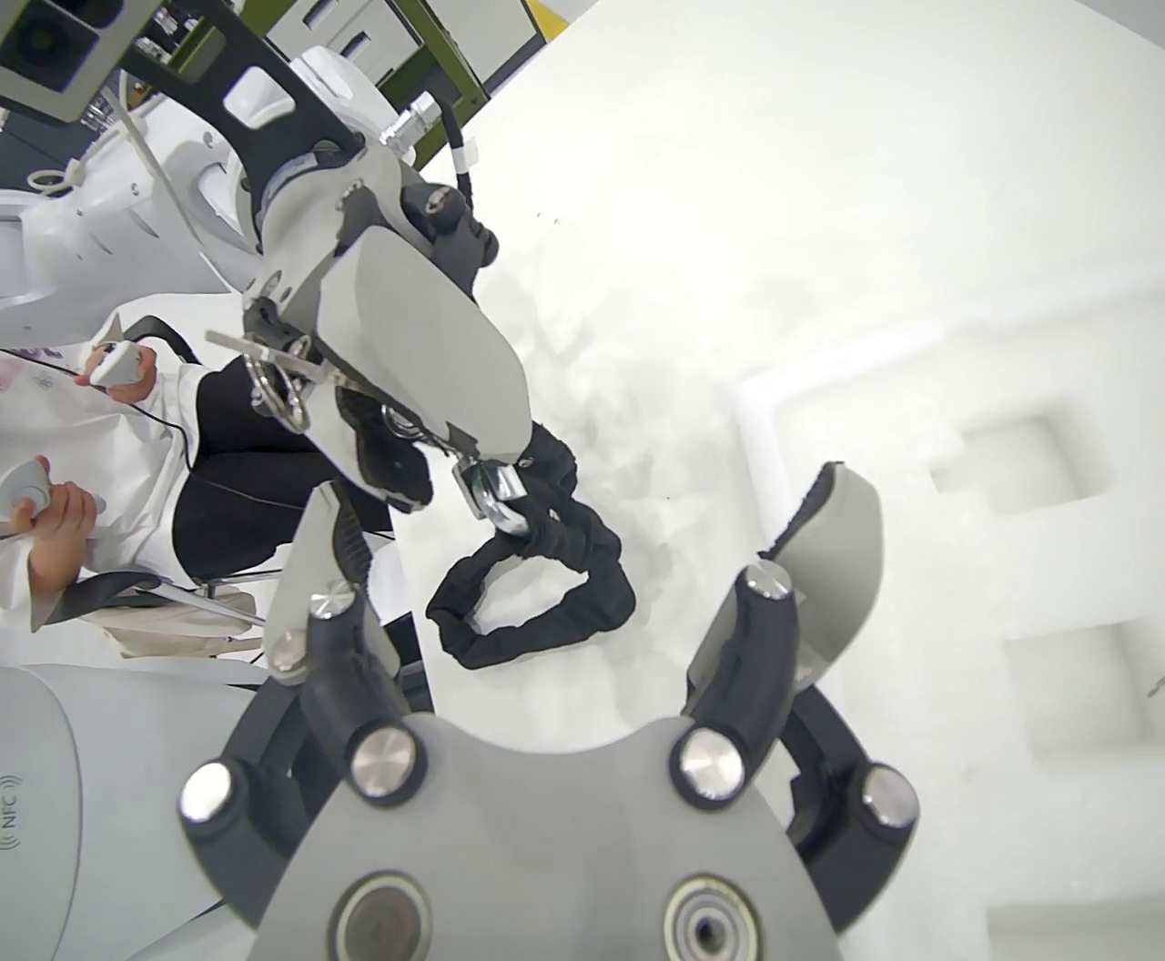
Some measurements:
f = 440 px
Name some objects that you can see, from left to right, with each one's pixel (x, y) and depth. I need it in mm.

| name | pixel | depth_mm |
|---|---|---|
| chair | [147, 614] | 833 |
| white drawer cabinet | [372, 35] | 1314 |

